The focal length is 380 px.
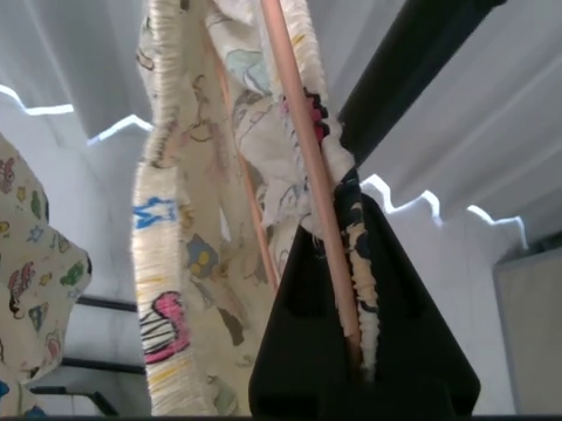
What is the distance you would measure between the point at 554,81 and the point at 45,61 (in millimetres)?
1264

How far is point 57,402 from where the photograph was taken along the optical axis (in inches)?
35.74

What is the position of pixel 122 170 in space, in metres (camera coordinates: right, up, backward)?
(-0.475, 0.122, -1.172)

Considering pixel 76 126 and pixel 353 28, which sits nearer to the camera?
pixel 353 28

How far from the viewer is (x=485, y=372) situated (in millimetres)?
1244

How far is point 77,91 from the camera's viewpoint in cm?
104.7

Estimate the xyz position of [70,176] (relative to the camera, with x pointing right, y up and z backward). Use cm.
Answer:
(-60.7, 10.1, -113.3)

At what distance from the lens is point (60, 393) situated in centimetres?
91.6

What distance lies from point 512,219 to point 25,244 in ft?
5.24

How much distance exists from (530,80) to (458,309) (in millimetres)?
793

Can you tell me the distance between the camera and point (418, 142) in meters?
1.10

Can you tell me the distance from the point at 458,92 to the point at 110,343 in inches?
42.56

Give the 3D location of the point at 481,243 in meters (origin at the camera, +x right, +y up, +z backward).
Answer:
(0.782, -0.129, -1.408)

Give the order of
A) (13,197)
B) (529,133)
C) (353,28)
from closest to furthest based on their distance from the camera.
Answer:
(13,197), (353,28), (529,133)

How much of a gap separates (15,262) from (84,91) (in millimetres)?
709

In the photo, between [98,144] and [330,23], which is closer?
[330,23]

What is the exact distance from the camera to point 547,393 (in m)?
1.09

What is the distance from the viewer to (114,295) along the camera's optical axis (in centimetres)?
103.2

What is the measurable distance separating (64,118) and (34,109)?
0.287ft

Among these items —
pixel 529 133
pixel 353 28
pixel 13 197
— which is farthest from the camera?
pixel 529 133

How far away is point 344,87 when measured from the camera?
0.92 meters

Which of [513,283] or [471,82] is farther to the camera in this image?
[513,283]

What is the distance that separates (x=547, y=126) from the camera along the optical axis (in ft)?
3.17
